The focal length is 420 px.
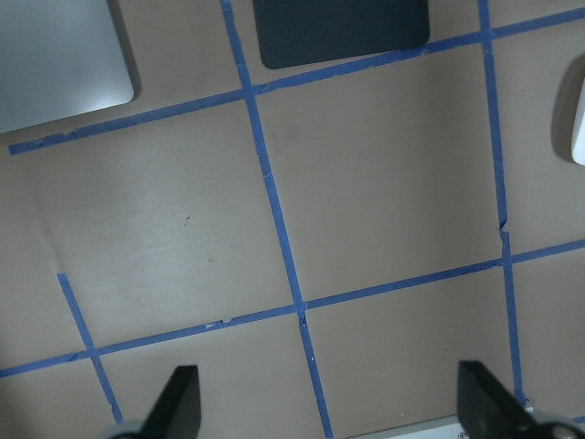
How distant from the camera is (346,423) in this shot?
528 millimetres

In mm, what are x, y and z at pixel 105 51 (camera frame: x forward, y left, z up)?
(400, 183, 157)

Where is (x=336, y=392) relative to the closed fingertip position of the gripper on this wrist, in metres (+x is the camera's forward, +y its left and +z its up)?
(0.356, -0.036, -0.155)

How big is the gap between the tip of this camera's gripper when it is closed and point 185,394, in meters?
0.056

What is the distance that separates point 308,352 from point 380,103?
0.293 m

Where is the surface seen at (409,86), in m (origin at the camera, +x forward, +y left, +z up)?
(0.423, -0.111, 0.130)

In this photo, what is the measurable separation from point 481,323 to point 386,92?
28.9cm

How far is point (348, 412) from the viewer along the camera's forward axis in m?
0.523

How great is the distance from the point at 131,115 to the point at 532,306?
1.612 ft

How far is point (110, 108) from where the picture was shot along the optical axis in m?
0.418

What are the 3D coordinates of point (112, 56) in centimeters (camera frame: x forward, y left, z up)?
(40.2, 17.7, 15.3)

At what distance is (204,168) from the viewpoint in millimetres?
438

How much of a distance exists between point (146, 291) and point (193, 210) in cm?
10.9

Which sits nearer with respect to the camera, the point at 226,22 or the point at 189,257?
the point at 226,22

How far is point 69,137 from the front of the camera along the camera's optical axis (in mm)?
425

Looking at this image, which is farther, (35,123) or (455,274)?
(455,274)

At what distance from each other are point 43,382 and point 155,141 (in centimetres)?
32.4

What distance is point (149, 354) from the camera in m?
0.493

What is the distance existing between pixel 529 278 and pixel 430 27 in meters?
0.297

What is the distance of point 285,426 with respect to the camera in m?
0.526

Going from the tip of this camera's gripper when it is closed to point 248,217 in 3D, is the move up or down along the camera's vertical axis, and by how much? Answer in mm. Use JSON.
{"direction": "up", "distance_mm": 59}

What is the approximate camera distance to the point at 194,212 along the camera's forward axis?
450 mm

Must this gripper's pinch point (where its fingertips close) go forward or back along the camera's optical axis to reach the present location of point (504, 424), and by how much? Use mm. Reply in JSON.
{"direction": "back", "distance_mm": 46}

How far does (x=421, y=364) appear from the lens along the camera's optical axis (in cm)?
50.8
